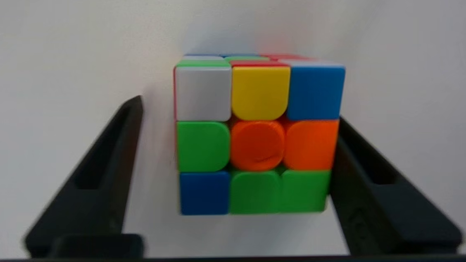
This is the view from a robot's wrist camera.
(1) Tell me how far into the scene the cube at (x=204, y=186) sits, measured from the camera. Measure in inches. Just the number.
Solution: 3.7
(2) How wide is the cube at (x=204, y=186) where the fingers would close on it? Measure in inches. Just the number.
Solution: 0.7
